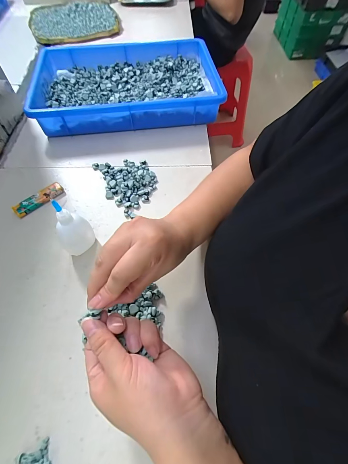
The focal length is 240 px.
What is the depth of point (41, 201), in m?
0.38
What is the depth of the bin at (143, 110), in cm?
51.0
